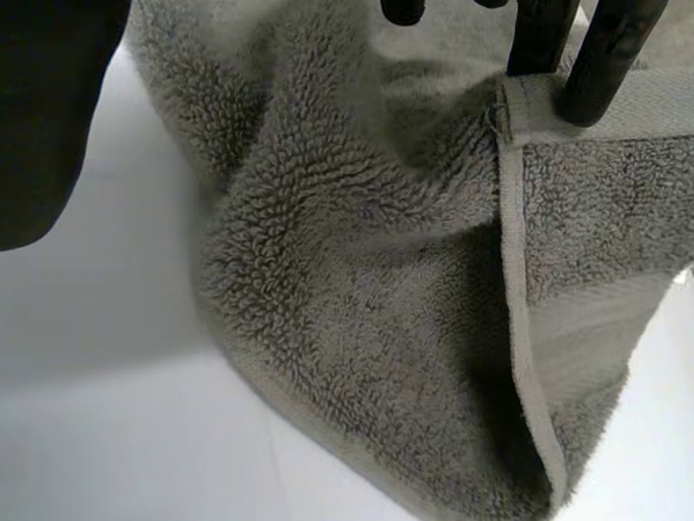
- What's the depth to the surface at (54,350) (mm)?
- around 163 mm
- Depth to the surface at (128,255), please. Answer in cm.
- around 18.1 cm
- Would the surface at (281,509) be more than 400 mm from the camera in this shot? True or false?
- false
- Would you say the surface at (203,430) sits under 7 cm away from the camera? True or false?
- false
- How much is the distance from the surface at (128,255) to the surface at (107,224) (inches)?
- around 0.5 in
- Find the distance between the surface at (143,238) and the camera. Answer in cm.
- around 18.5 cm
